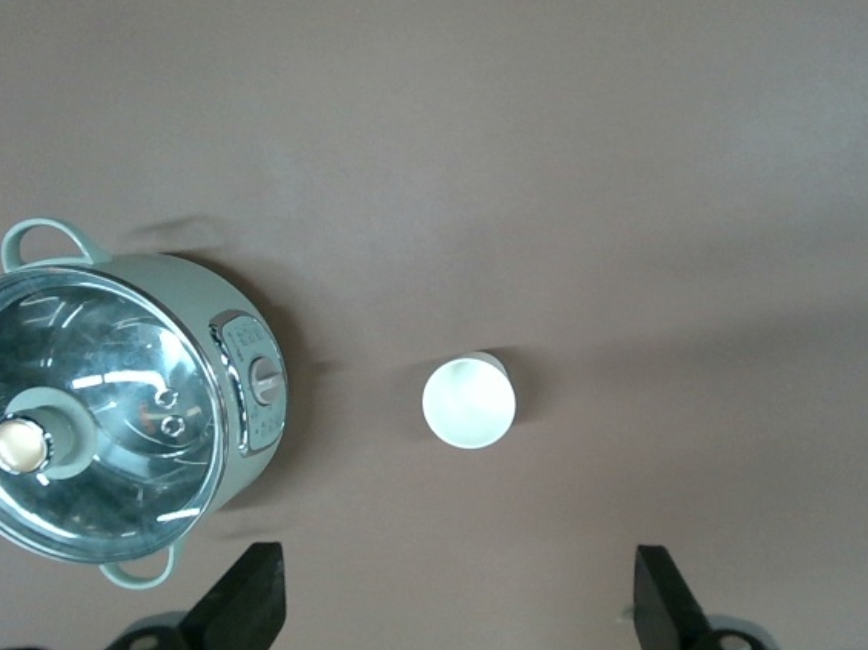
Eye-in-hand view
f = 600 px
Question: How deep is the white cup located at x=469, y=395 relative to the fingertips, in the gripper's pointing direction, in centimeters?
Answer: 34.0 centimeters

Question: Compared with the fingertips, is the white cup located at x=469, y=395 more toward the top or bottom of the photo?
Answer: top

